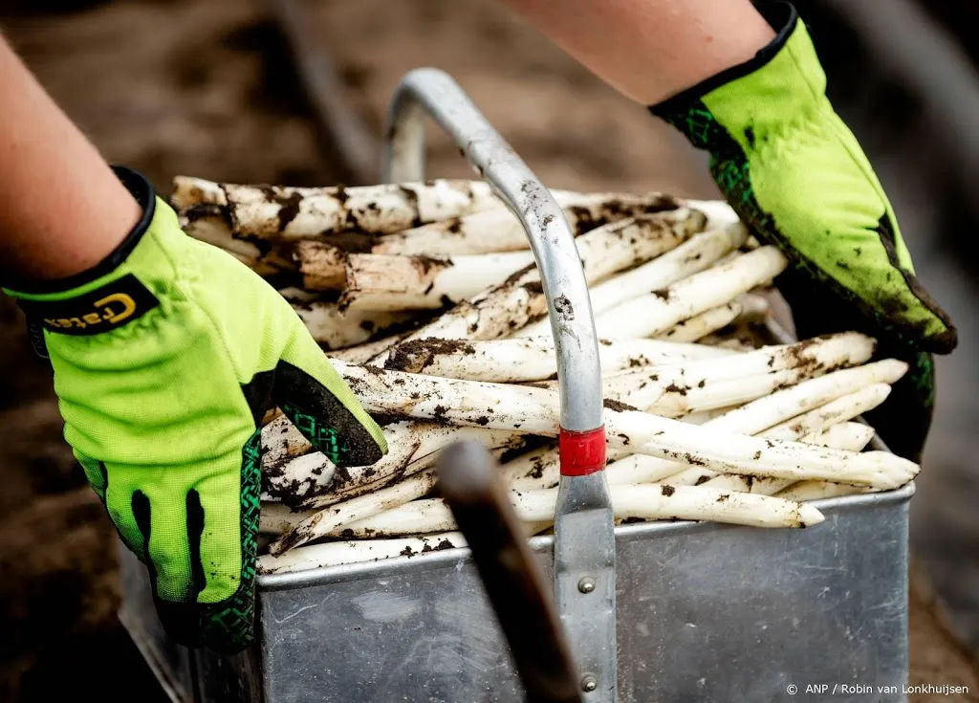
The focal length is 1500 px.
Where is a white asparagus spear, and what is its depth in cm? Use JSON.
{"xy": [618, 428], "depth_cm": 59.7}
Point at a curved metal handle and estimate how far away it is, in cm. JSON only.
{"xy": [529, 212], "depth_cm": 57.5}
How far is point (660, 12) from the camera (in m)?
0.660
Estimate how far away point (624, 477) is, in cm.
61.7
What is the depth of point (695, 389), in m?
0.639
